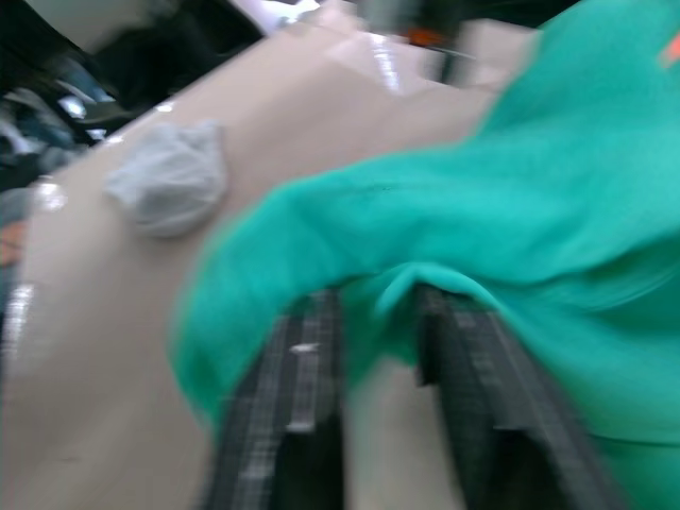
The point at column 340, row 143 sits 29.7 centimetres from the camera.
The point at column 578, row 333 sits 9.6 centimetres from the camera.
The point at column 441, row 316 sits 7.7 centimetres from the camera.
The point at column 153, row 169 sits 37.4 centimetres from the camera.
